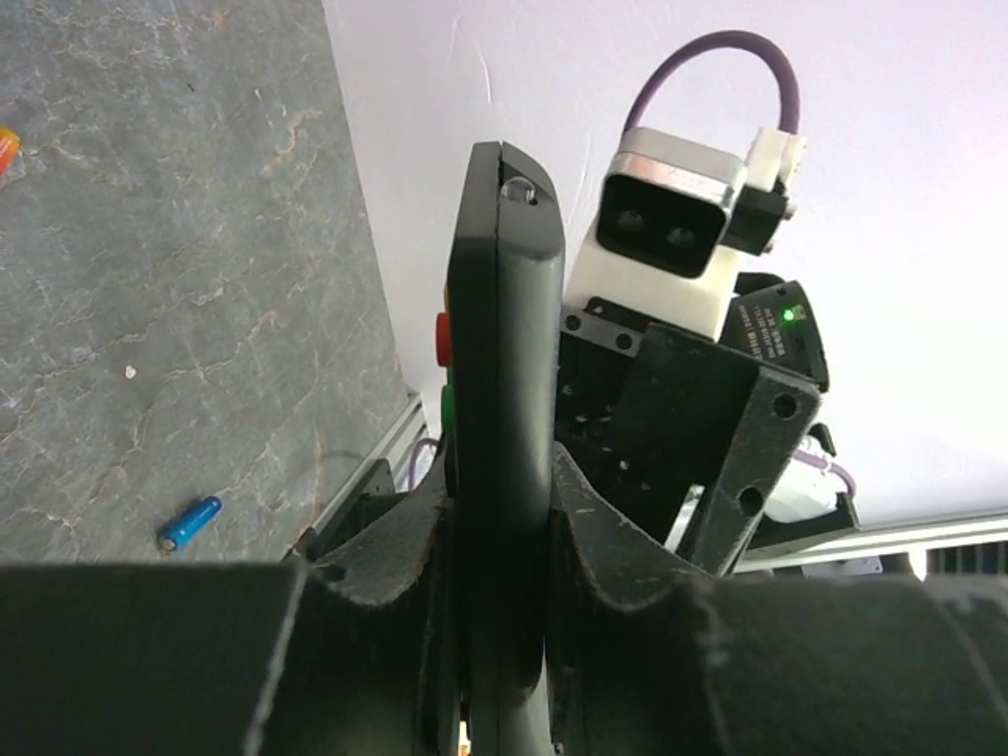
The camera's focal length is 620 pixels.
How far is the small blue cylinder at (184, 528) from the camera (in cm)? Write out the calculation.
Actual span ~ 4.0 cm
Endpoints: (160, 547), (221, 502)
Apparent span = sqrt((221 - 160)**2 + (547 - 502)**2) = 76 px
Depth = focal length * actual span / apparent span = 620 * 4.0 / 76 = 32.6 cm
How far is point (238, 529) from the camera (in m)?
0.366
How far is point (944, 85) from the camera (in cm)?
68.1
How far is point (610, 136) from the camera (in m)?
0.718
